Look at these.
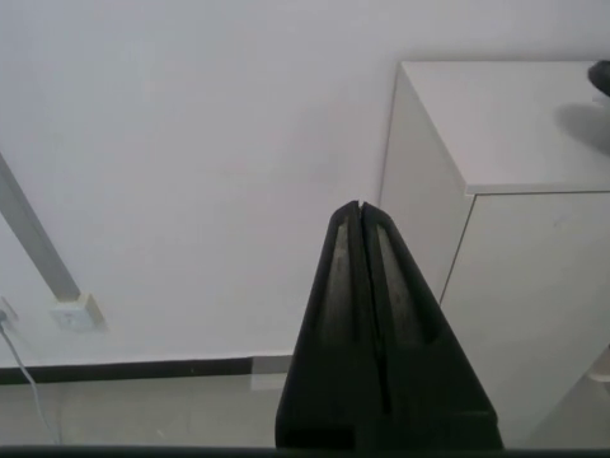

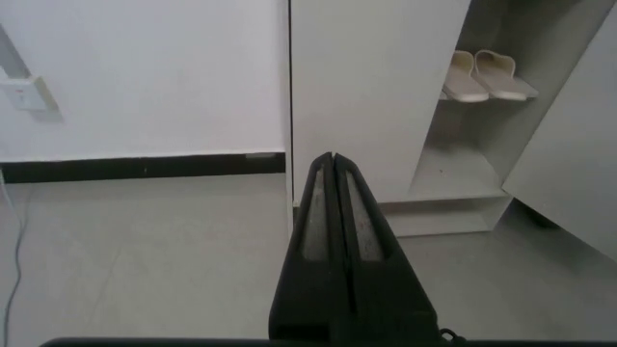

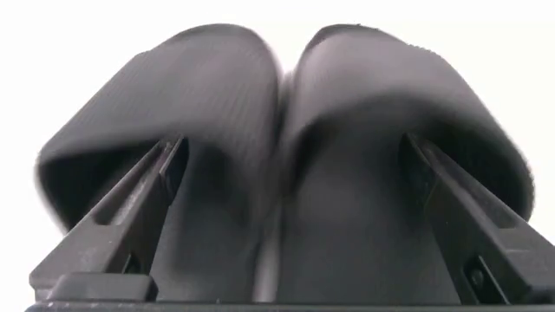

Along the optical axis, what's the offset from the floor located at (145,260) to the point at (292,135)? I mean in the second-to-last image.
-0.219 m
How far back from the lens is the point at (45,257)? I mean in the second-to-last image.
0.809 m
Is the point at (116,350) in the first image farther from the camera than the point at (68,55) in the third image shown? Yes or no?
yes
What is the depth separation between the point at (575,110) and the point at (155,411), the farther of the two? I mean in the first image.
0.606 m
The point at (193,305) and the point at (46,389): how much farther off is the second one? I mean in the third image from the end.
0.165 m
